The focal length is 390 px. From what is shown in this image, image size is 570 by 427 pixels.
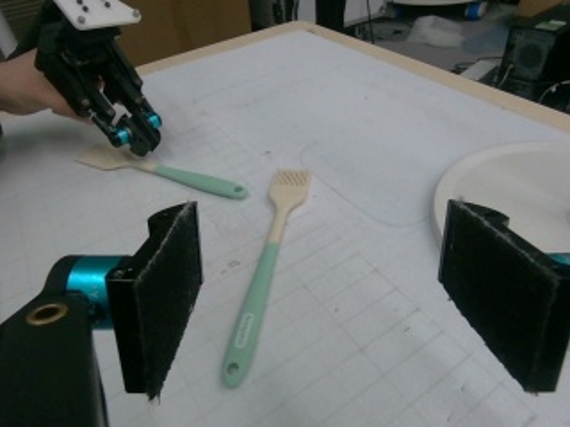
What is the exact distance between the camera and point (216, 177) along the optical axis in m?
0.372

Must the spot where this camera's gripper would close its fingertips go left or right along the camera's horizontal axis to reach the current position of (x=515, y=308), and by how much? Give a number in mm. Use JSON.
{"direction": "right", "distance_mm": 37}

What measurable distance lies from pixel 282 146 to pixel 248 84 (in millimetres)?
167

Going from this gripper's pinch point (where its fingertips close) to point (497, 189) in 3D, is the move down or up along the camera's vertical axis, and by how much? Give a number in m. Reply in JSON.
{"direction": "up", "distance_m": 0.025}

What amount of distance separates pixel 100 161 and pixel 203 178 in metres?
0.132

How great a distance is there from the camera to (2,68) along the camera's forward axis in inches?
14.61

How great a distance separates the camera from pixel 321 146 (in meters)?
0.394

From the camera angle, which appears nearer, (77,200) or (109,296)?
(109,296)

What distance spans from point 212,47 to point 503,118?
51.1cm

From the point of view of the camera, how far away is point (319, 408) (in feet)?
0.680

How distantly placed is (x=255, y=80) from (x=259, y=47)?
0.430 feet

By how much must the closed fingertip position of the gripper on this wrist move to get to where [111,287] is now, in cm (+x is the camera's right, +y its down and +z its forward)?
(-3.8, 0.7, -4.5)

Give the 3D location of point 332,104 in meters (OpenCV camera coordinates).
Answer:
(0.056, -0.130, 0.459)

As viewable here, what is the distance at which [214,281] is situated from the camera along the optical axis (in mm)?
276

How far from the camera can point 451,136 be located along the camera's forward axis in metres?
0.388

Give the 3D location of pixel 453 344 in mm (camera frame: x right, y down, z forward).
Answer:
(99, 77, 228)

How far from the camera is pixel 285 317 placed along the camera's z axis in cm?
25.0

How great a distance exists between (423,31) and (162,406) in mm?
2573

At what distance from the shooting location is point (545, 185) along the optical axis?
0.305 metres

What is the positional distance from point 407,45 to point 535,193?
2.266 meters

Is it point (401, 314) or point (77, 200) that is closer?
point (401, 314)

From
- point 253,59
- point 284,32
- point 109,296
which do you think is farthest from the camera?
point 284,32

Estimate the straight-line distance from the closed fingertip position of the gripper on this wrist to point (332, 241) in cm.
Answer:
18.6

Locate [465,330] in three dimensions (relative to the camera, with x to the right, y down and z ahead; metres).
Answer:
(0.109, 0.070, 0.233)

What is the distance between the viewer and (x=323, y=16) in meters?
1.409

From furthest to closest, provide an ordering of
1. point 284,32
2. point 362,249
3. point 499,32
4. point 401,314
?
point 499,32, point 284,32, point 362,249, point 401,314

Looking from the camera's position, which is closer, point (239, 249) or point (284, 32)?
point (239, 249)
